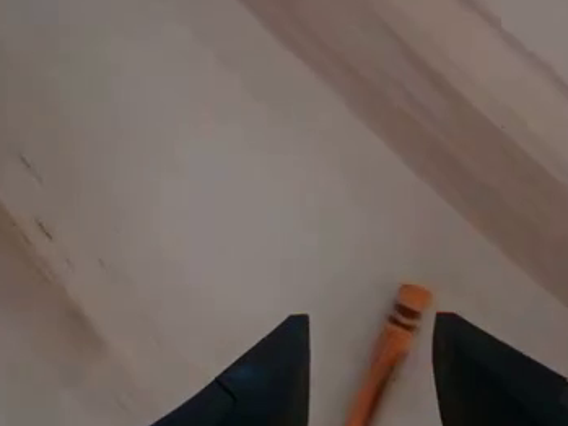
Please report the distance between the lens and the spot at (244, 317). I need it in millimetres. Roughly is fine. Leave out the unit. 172
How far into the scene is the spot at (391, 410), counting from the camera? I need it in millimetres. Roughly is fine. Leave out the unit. 159
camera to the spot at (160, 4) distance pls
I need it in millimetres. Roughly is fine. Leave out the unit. 193
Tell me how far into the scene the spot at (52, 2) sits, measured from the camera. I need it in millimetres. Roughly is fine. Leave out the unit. 202
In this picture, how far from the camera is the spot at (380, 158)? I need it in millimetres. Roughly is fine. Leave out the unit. 170
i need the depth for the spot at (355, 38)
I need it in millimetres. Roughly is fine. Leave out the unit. 178
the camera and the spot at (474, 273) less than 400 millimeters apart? yes
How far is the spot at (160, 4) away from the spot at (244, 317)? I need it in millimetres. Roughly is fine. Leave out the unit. 113
